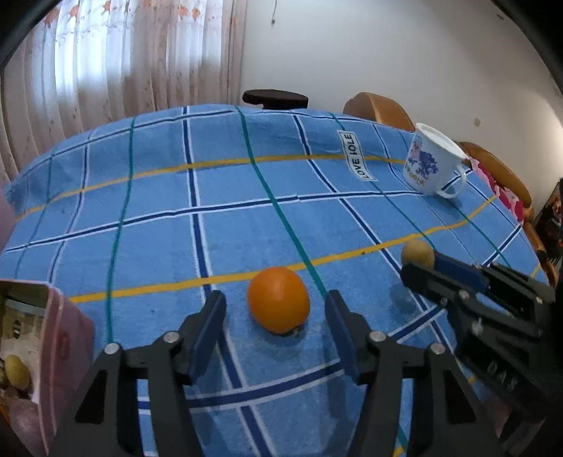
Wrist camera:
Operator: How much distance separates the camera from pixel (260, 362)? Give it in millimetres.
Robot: The depth is 110 mm.
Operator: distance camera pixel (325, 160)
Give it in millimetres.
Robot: Roughly 282 mm.
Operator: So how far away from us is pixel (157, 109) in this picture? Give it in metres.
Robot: 1.009 m.
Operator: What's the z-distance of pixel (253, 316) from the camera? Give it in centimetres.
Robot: Depth: 12.3 cm.
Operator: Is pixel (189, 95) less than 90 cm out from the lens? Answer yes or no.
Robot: No
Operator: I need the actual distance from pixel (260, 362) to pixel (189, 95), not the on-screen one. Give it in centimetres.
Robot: It's about 176.5 cm.
